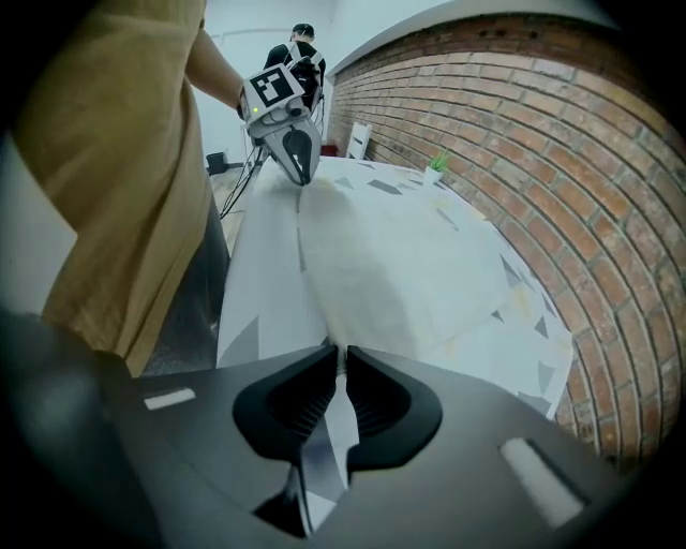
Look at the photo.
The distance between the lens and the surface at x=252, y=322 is 0.126 metres.
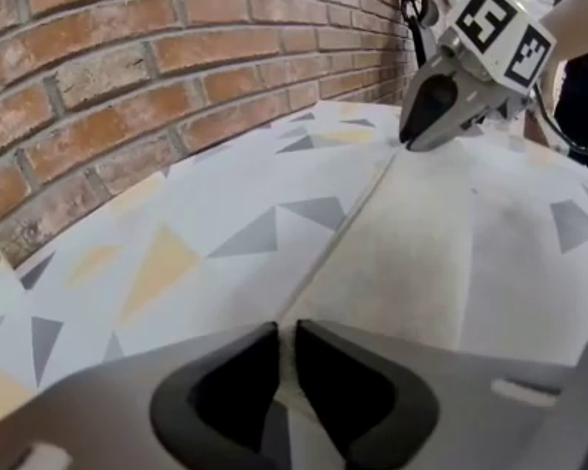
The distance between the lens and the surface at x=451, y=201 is 0.183 metres.
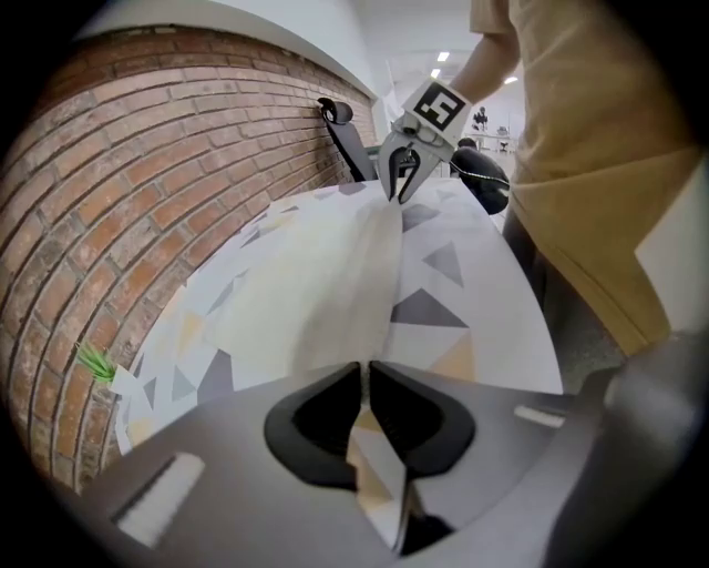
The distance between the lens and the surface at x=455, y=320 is 0.129 metres.
